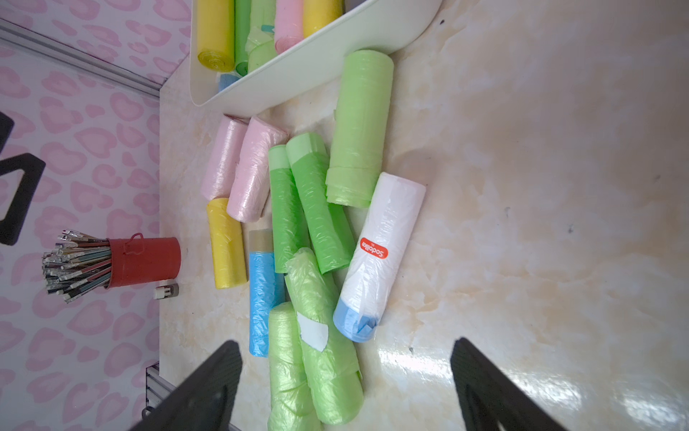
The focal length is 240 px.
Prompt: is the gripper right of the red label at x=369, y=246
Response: No.

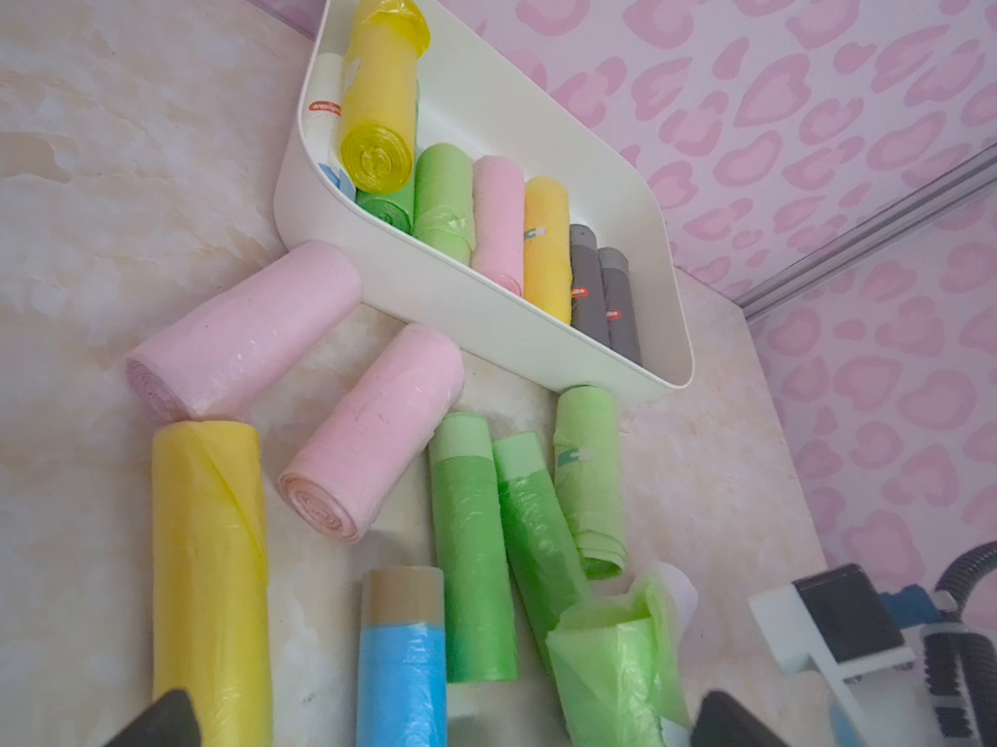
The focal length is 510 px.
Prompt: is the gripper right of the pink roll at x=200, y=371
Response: Yes.

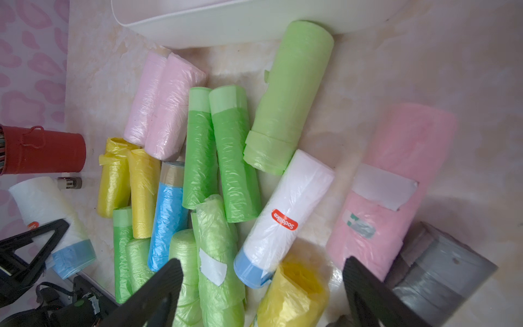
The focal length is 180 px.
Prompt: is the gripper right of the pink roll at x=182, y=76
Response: Yes.

